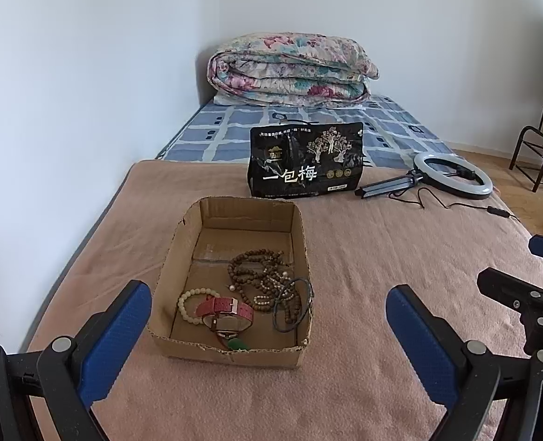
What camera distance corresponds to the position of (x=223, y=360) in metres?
0.280

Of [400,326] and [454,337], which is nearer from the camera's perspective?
[454,337]

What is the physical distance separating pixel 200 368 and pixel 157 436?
0.329 feet

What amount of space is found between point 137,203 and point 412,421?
23.22 inches

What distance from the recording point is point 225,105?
1168 mm

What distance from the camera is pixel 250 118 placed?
1035mm

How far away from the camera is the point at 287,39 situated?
40.30 inches

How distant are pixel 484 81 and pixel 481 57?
0.570 feet

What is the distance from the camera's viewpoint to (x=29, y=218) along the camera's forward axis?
31.2cm

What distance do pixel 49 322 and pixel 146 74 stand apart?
636 mm

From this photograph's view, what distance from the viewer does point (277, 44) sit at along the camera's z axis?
101.7cm

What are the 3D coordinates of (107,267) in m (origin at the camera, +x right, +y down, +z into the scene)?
(-0.261, 0.078, 0.404)

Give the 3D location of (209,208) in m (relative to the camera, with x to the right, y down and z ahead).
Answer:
(-0.102, -0.020, 0.471)

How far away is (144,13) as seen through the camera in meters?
0.547

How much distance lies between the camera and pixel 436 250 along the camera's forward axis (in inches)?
18.06

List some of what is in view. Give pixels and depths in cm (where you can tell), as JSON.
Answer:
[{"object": "pale bead bracelet", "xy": [190, 303]}, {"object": "folded floral quilt", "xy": [293, 68], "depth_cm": 109.2}, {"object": "folded stand", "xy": [451, 175]}, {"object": "red-strapped watch", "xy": [224, 308], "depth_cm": 29.4}, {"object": "black snack bag", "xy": [307, 165], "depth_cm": 55.5}, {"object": "open cardboard box", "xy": [177, 240], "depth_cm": 39.1}]

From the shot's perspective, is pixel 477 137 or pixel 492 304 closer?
pixel 492 304

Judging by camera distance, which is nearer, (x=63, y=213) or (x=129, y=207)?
(x=63, y=213)
